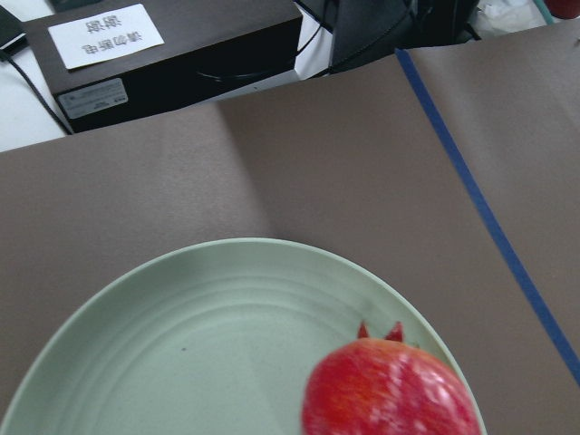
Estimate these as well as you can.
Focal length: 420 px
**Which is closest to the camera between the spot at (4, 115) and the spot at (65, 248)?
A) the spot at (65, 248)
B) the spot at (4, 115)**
A

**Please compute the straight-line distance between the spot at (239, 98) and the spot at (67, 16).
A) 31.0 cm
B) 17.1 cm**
B

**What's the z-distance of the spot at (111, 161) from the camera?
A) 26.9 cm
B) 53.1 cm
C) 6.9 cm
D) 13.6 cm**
A

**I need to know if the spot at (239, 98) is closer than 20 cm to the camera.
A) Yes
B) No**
B

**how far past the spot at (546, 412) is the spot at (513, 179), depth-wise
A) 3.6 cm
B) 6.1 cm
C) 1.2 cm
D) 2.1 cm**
B

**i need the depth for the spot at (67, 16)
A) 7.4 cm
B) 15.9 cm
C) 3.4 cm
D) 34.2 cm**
D

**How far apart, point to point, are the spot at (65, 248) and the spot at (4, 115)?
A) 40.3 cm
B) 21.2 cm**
B

